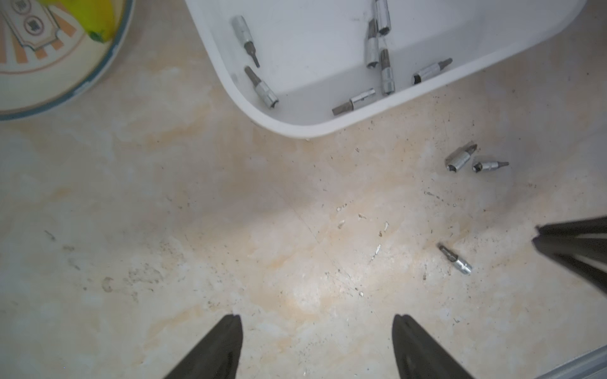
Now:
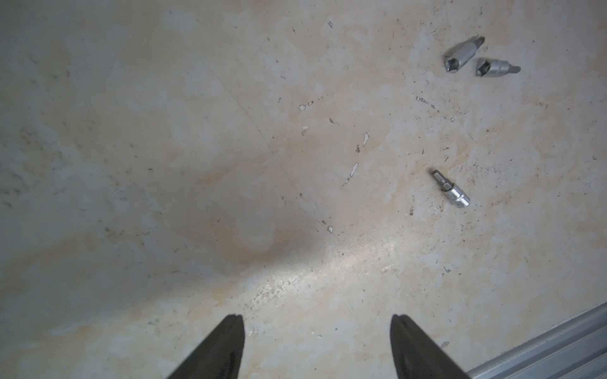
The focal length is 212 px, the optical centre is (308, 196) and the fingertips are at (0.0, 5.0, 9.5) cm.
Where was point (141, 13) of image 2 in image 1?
[232, 161]
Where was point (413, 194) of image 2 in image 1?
[425, 263]
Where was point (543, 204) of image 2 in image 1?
[539, 264]
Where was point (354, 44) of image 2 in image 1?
[375, 160]
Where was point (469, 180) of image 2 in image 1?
[471, 249]
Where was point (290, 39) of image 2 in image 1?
[329, 164]
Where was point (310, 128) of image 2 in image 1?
[345, 222]
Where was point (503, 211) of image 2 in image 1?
[503, 271]
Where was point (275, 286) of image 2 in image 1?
[321, 338]
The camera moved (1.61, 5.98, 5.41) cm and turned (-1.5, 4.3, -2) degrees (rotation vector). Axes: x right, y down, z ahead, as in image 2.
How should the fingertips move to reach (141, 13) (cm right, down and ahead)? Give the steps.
Same point in image 1: (232, 161)
Lens distortion: small
Corrected for the turn = (232, 161) rotated by (1.5, -4.3, 2) degrees = (215, 151)
Parallax in y = 151 - 13 = 138 px
Pixels from centre = 151 - 196 = -45 px
Depth = (focal length · move down - pixels from centre · move ahead) / parallax = (212 · 5.98 - (-45) · 5.41) / 138 = (1267.76 - (-243.45)) / 138 = 1511.21 / 138 = 11.0 cm
Right of the camera ≈ -8.7 cm
Down from the camera ≈ -8.9 cm
From the fingertips = (right, down, depth) - fingertips = (-8.7, -8.9, 11.0) - (0.0, 5.0, 9.5) = (-8.7, -13.9, 1.5) cm
Between the fingers? no
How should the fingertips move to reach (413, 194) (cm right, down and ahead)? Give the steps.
Same point in image 1: (425, 263)
Lens distortion: small, but non-square pixels can throw off triangulation
Depth by eye ≈ 15.7 cm
Right of the camera = (x - centre x) · depth / focal length = (413 - 308) · 15.7 / 212 = 7.8 cm
Down from the camera = (y - centre y) · depth / focal length = (194 - 196) · 15.7 / 212 = -0.1 cm
From the fingertips = (right, down, depth) - fingertips = (7.8, -0.1, 15.7) - (0.0, 5.0, 9.5) = (7.8, -5.1, 6.2) cm
Between the fingers? no
